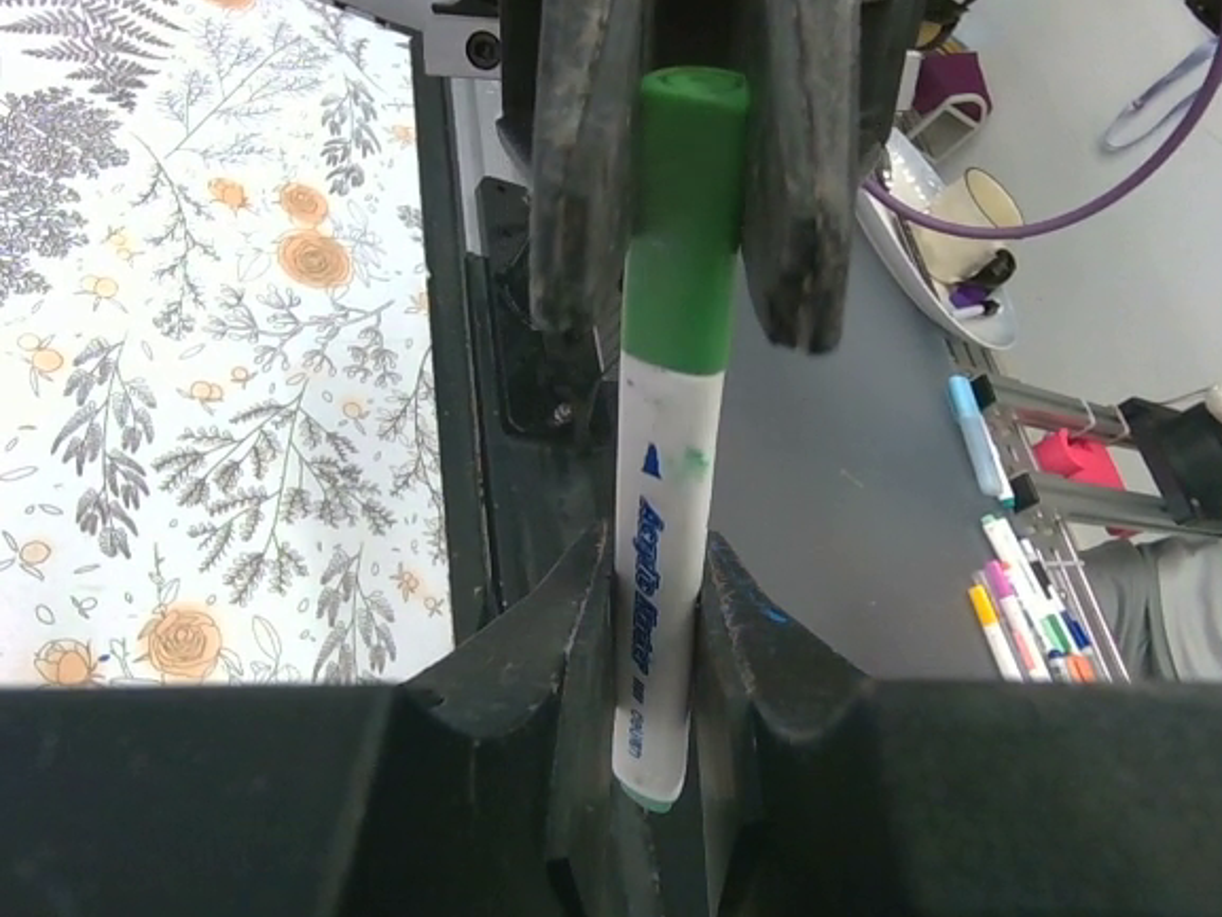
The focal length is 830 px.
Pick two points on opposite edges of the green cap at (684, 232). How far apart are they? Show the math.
Physical size ≈ 3.1 cm
Endpoints: (673, 370), (698, 68)
Size in the image = √((698 − 673)² + (370 − 68)²) = 303 px
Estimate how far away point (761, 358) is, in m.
0.643
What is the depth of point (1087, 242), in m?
2.310
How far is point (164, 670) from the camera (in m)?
0.323
